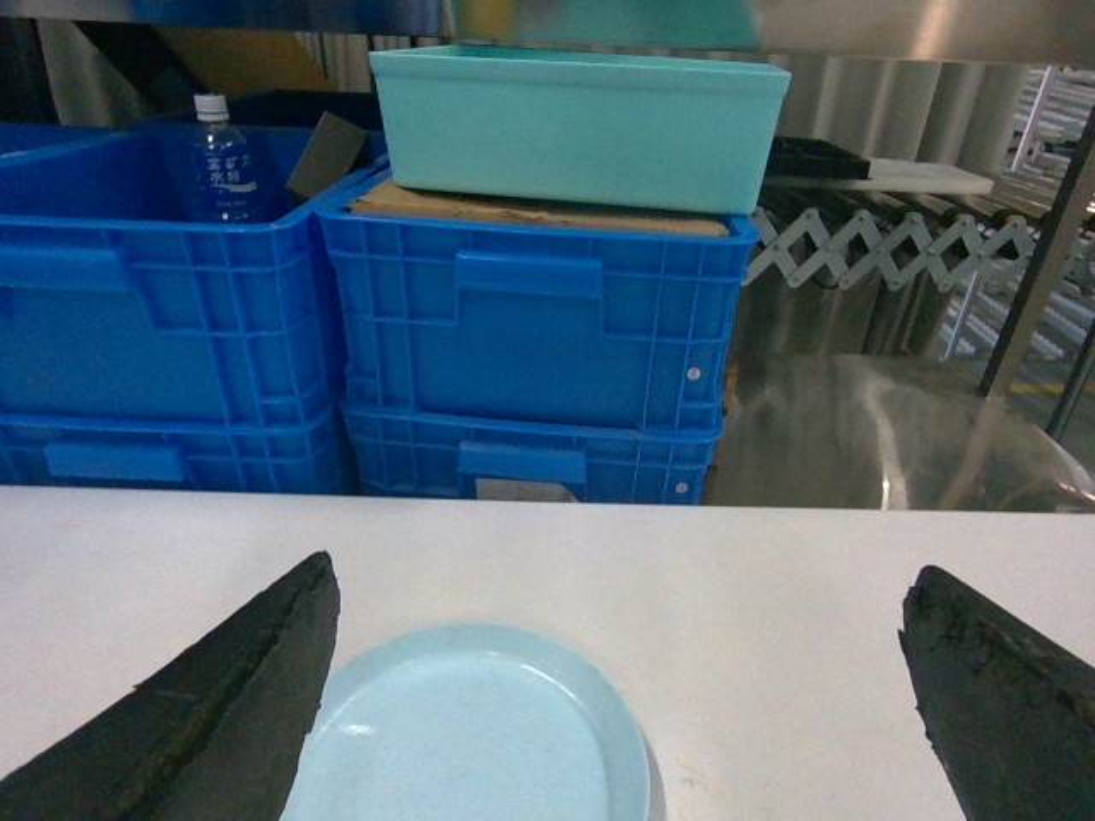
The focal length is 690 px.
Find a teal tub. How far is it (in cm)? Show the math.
Location: (575, 122)
Edge pixels: (381, 114), (772, 141)
Size in the image = sqrt((772 - 381)^2 + (141 - 114)^2) = 392 px
Physical size ≈ 29.8 cm
Depth = focal length * physical size / size in the image = 690 * 29.8 / 392 = 52.5 cm
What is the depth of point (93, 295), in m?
0.471
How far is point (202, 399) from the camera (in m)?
0.515
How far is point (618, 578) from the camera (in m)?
0.471
